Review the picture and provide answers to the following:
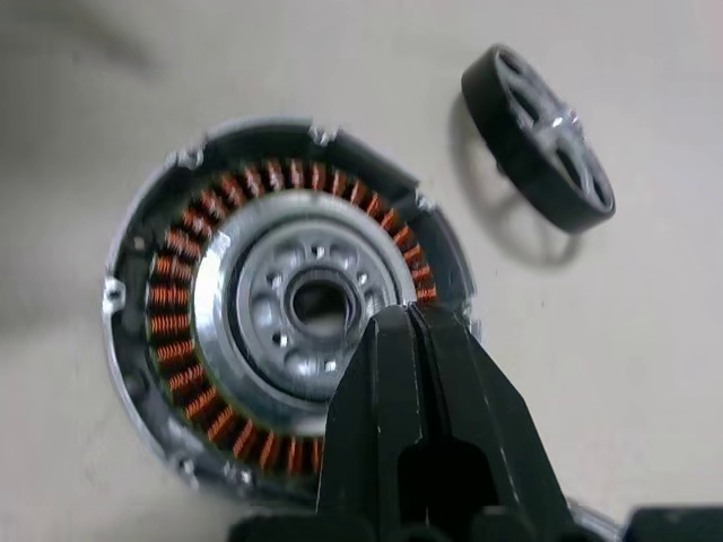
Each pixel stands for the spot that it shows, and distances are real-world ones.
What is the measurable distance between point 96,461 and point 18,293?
0.04 m

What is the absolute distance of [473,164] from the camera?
0.605 feet

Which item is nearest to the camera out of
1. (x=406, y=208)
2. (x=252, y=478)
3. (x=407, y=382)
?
(x=407, y=382)

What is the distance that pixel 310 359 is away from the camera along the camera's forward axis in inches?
4.28

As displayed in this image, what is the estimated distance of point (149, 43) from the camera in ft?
0.41

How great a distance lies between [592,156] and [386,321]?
14.3 centimetres

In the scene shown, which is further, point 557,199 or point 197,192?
point 557,199

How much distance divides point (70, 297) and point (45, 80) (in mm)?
53

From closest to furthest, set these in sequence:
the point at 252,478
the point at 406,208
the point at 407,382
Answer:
the point at 407,382
the point at 252,478
the point at 406,208

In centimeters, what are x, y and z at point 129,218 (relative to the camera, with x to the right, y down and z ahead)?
(-5.4, -1.3, 10.5)

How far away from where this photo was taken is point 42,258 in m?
0.10

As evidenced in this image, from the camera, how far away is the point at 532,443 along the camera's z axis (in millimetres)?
62

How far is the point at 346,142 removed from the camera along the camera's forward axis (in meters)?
0.14

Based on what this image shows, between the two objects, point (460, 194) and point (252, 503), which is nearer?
point (252, 503)

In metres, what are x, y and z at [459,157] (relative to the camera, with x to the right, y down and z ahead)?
(0.042, -0.046, 0.182)

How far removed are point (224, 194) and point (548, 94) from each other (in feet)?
0.47

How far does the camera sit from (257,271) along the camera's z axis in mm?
110

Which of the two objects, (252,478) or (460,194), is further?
(460,194)

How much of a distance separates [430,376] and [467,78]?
0.429 feet

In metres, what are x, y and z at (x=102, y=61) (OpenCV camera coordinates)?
(-0.066, -0.055, 0.115)

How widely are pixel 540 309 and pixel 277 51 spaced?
14.0 cm

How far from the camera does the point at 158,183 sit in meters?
0.11

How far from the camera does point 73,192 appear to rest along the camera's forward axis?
10.6cm
